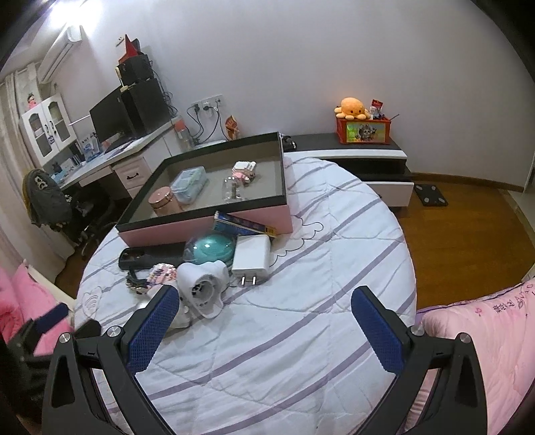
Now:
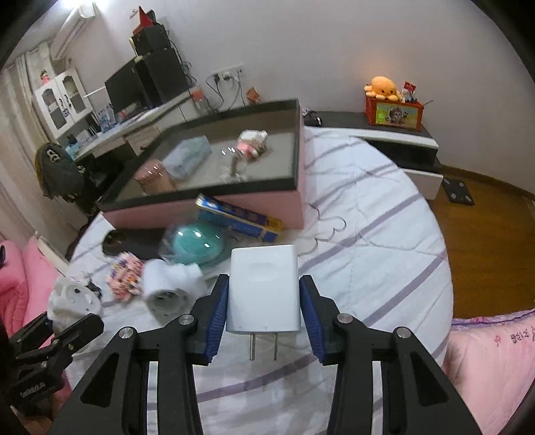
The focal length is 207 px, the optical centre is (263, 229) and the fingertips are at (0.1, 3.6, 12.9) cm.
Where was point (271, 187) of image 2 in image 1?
[268, 204]
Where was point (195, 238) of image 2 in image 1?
[213, 244]
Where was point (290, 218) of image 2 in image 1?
[282, 226]
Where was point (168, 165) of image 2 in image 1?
[174, 191]
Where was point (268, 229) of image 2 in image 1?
[267, 234]
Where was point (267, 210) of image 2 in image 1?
[265, 221]
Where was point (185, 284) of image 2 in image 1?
[217, 274]
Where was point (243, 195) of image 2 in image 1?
[247, 211]
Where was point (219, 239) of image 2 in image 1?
[230, 244]
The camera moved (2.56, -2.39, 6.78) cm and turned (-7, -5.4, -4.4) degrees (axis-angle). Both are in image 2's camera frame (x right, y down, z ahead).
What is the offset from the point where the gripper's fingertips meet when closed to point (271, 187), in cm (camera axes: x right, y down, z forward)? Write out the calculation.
Same point in image 1: (268, 204)
Lens distortion: small
Without the rotation = (268, 204) rotated by (7, 5.4, 4.4) degrees = (291, 179)
Parallax in x = 291 - 271 = 20 px
Pixels from centre = 291 - 263 = 28 px
Depth = (focal length * move right - pixels from centre * move ahead) / parallax = (207 * 2.56 - 28 * 6.78) / 20 = (529.92 - 189.84) / 20 = 340.08 / 20 = 17.0 cm
Right of the camera = (x - centre x) * depth / focal length = (271 - 263) * 17.0 / 207 = 0.7 cm
Down from the camera = (y - centre y) * depth / focal length = (187 - 229) * 17.0 / 207 = -3.4 cm
Offset = (right, down, depth) - fingertips = (0.7, -3.4, 17.0) - (0.1, 3.6, 12.9) = (0.6, -7.0, 4.1) cm
Is that point where the fingertips would close? no
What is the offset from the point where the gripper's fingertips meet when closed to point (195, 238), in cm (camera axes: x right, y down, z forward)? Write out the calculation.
Same point in image 1: (213, 244)
Lens distortion: small
Without the rotation = (213, 244) rotated by (7, 5.4, 4.4) degrees = (233, 216)
Parallax in x = 233 - 195 = 38 px
Pixels from centre = 233 - 263 = -30 px
Depth = (focal length * move right - pixels from centre * move ahead) / parallax = (207 * 2.56 - (-30) * 6.78) / 38 = (529.92 - (-203.4)) / 38 = 733.32 / 38 = 19.3 cm
Right of the camera: about -6.6 cm
Down from the camera: about 0.9 cm
Offset = (right, down, depth) - fingertips = (-6.6, 0.9, 19.3) - (0.1, 3.6, 12.9) = (-6.7, -2.7, 6.4) cm
Is that point where the fingertips would close? no
